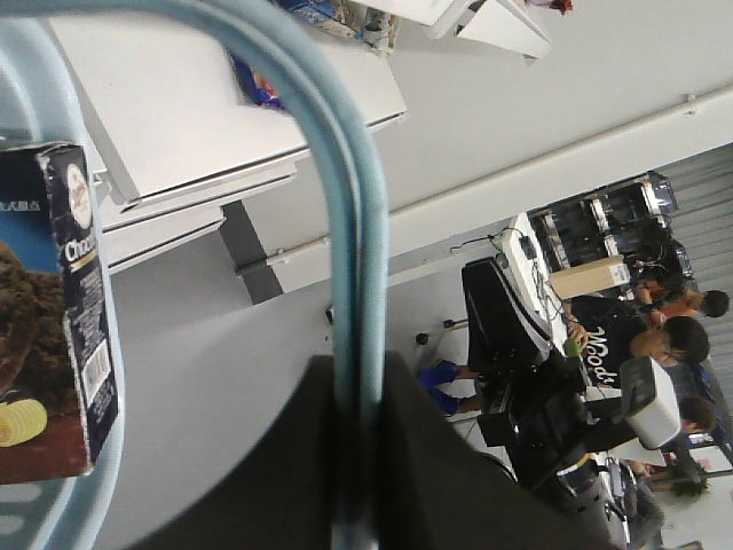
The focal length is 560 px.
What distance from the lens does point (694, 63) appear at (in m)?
1.120

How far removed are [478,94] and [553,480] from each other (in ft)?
3.329

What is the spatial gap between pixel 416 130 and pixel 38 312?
1192 mm

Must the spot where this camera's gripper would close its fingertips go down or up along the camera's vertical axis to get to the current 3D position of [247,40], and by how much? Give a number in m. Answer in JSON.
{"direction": "up", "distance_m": 0.063}

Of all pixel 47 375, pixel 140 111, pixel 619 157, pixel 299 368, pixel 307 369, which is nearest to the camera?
pixel 307 369

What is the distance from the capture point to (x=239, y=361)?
157.0 centimetres

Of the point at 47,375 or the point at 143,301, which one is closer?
the point at 47,375

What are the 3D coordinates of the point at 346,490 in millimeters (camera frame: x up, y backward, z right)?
(-38, -91, -1)

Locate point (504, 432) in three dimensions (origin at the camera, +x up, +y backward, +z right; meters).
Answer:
(-0.113, -0.352, 0.093)

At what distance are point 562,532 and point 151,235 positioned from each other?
1.209 metres

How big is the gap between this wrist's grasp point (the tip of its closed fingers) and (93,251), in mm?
160

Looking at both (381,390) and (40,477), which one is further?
(40,477)

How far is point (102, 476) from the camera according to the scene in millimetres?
238

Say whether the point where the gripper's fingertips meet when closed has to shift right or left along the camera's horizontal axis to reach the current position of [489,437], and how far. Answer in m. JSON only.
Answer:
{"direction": "right", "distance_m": 0.084}

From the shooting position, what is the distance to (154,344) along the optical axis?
4.359ft

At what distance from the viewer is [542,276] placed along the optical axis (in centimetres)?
195.0

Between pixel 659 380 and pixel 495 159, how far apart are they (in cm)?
99.6

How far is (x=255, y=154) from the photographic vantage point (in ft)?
2.190

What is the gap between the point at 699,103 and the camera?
1.140 meters

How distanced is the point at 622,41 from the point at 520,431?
1023 mm

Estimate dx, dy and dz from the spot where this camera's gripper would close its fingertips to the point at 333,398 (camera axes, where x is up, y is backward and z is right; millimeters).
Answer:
(4, 21, -4)

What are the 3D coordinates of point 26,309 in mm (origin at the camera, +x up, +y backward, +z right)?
(-22, -205, -117)

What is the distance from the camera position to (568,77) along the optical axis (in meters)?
1.191

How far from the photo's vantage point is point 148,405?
126.6 cm

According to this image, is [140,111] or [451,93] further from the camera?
[451,93]

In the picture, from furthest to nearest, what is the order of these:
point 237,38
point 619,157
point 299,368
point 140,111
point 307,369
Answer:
point 299,368 → point 619,157 → point 140,111 → point 307,369 → point 237,38

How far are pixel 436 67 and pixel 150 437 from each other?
3.376 ft
